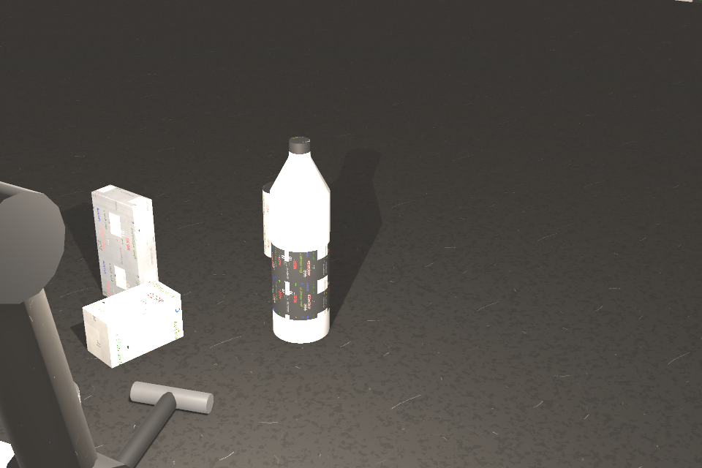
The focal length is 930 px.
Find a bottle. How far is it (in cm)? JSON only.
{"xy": [300, 248], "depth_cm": 135.0}
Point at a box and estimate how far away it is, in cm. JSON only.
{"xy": [133, 322], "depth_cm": 135.1}
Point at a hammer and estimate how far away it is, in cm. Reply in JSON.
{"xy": [159, 414], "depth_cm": 121.3}
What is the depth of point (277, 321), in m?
1.422
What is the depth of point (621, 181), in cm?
203.2
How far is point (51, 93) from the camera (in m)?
2.546
